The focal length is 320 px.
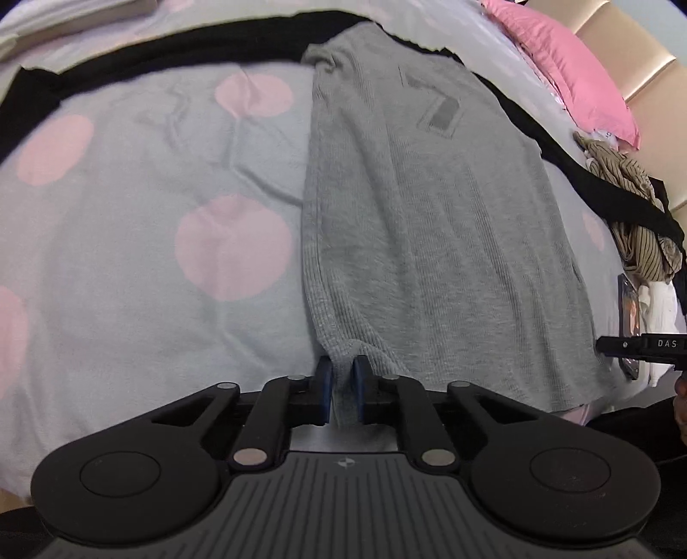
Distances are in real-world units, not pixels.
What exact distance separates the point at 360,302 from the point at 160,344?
0.402 feet

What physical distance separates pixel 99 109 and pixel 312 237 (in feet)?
0.728

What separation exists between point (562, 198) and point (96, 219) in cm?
52.5

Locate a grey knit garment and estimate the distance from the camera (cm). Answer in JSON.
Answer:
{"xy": [429, 214], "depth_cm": 25.0}

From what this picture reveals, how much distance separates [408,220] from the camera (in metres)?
0.242

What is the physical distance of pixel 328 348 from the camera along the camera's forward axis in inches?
6.79

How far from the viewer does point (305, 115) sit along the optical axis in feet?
0.800

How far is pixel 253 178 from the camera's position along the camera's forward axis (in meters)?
0.205

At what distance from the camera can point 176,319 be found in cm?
15.9

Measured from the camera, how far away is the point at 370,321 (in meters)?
0.197

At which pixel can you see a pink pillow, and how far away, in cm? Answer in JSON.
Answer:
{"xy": [566, 72], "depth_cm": 64.7}

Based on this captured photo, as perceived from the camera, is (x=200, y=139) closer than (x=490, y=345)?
Yes

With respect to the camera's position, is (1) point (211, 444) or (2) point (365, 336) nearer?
(1) point (211, 444)

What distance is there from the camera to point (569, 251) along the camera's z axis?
32.1 centimetres

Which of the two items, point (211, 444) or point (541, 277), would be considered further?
point (541, 277)

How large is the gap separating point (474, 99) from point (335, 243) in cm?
36.1

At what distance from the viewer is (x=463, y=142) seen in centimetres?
31.3

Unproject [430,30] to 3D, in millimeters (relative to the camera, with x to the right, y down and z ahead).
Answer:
(172, -521, 478)

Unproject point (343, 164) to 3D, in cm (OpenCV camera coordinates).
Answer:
(-0.2, -9.6, 23.7)

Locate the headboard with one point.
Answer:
(635,56)

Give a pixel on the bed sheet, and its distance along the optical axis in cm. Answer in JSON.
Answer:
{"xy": [128, 257], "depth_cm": 15.8}
